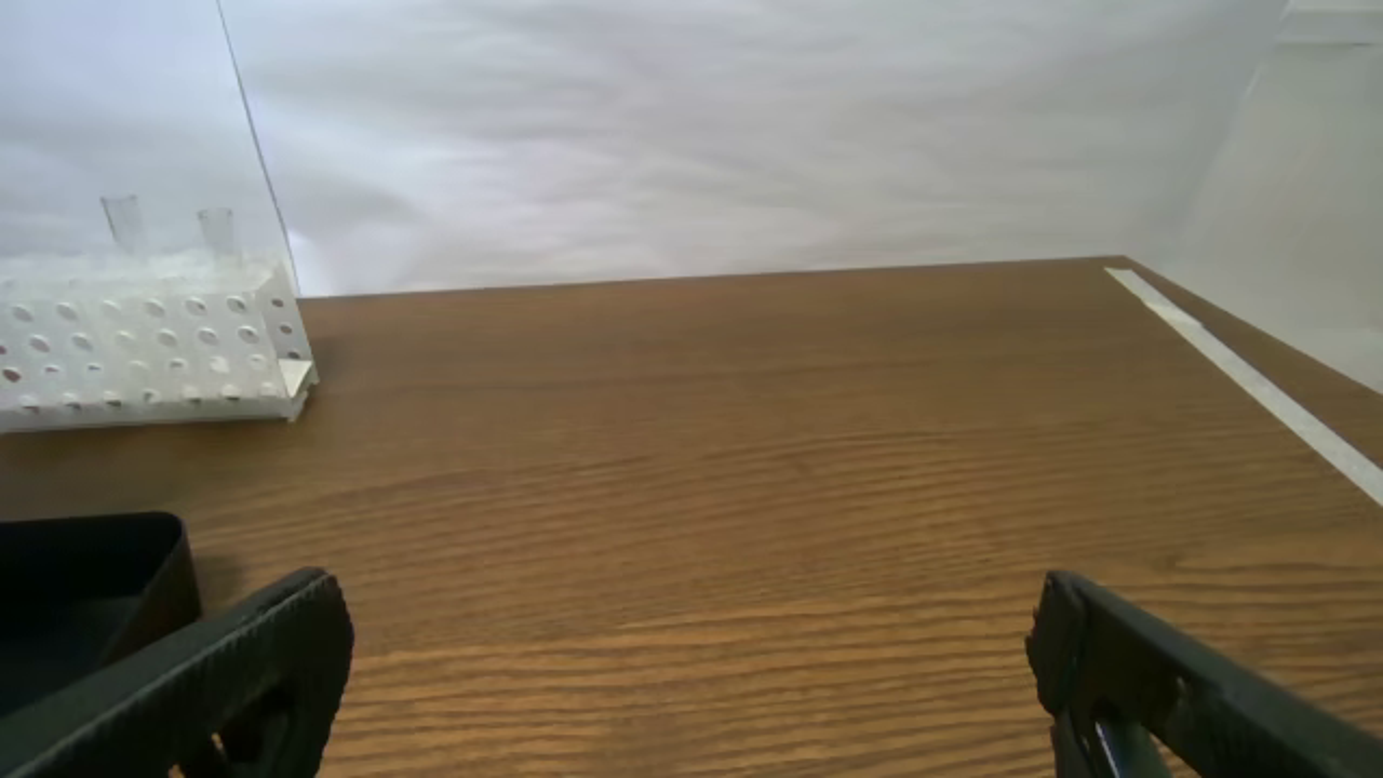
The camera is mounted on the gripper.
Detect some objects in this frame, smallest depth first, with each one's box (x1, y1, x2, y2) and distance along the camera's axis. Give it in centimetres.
- black plastic bin: [0, 512, 201, 717]; 31.0 cm
- white perforated rack: [0, 251, 315, 432]; 40.3 cm
- clear test tube: [102, 194, 149, 259]; 53.8 cm
- clear test tube: [197, 207, 242, 261]; 55.3 cm

